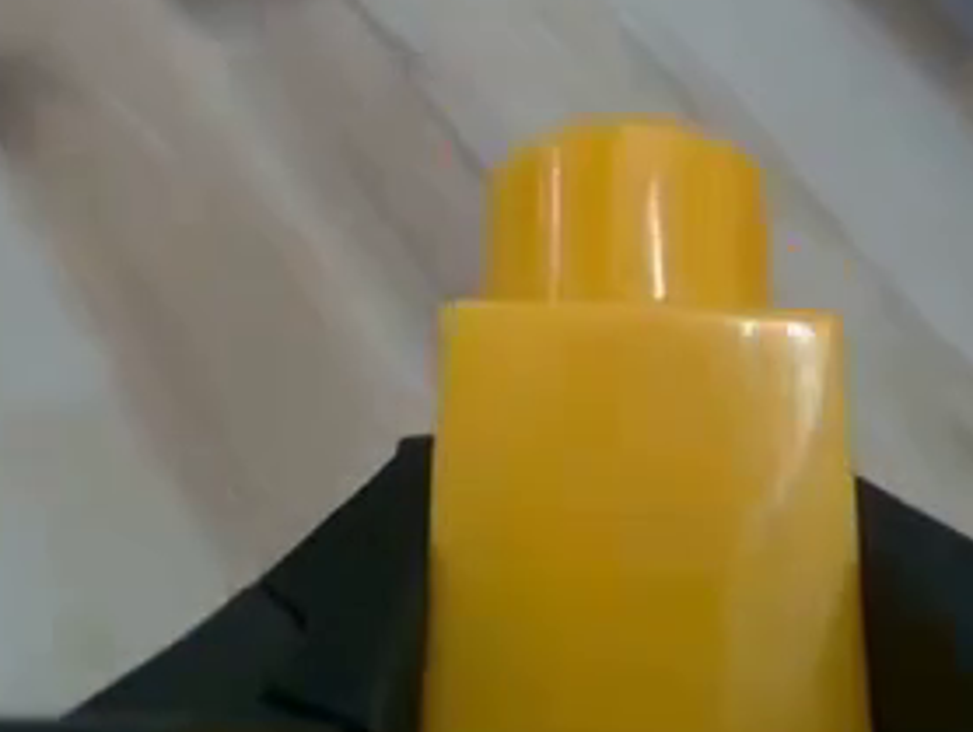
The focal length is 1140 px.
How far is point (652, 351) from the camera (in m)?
0.09
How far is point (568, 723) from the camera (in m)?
0.08
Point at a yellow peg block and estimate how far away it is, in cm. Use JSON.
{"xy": [638, 523], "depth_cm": 8.1}
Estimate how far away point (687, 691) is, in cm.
7.7
